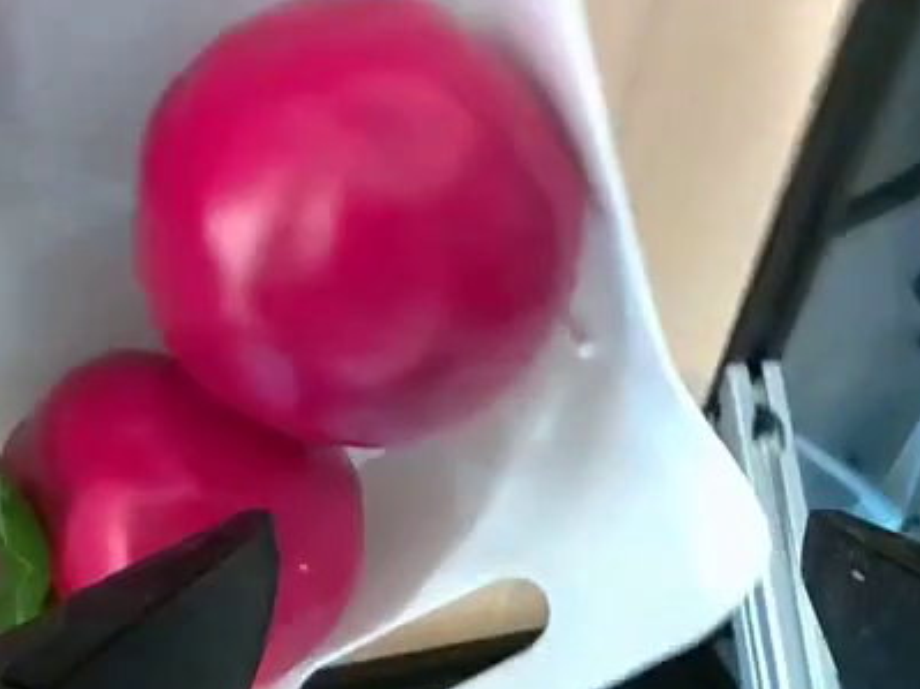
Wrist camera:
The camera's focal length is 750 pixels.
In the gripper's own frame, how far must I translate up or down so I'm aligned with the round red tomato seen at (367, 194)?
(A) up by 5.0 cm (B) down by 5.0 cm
(A)
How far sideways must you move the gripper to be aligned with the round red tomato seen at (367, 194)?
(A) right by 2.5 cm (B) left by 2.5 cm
(B)
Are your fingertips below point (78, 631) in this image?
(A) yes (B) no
(B)
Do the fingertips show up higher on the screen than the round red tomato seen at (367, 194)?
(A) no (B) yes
(A)
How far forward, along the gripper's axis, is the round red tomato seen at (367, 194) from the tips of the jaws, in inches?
0.2 in
